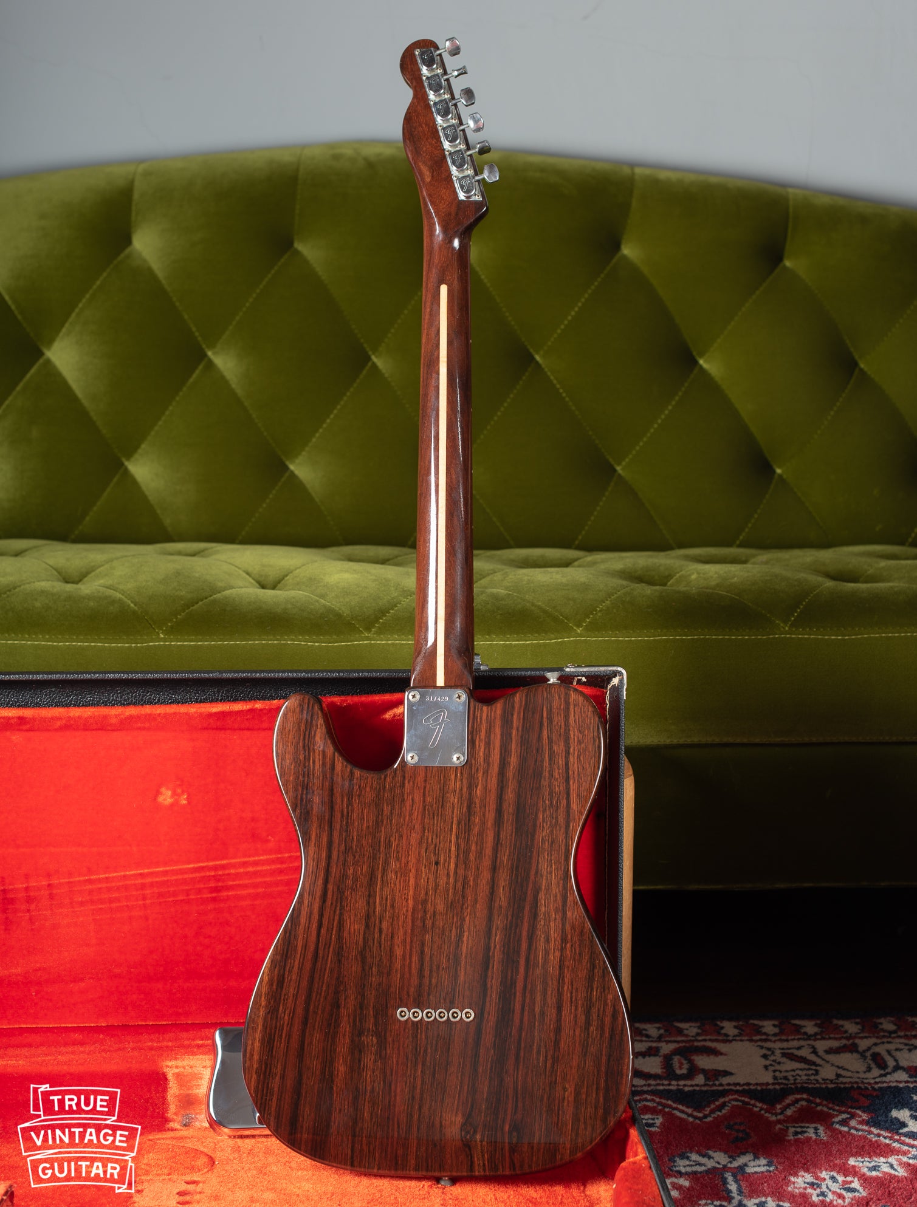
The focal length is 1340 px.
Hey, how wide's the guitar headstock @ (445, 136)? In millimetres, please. Edge to edge, the guitar headstock @ (445, 136) spans 74 millimetres.
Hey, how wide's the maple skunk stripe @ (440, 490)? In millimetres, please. Edge to edge, the maple skunk stripe @ (440, 490) spans 6 millimetres.
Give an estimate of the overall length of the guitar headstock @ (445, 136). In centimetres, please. The estimate for the length of the guitar headstock @ (445, 136) is 18.0 centimetres.
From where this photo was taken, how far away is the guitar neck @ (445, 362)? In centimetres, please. Along the camera's viewing axis, the guitar neck @ (445, 362) is 121.3 centimetres out.
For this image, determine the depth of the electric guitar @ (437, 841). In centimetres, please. From where the picture was taken, the electric guitar @ (437, 841) is about 110.7 centimetres away.
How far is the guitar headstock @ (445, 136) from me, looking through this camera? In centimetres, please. Relative to the camera, the guitar headstock @ (445, 136) sits at a depth of 126.0 centimetres.
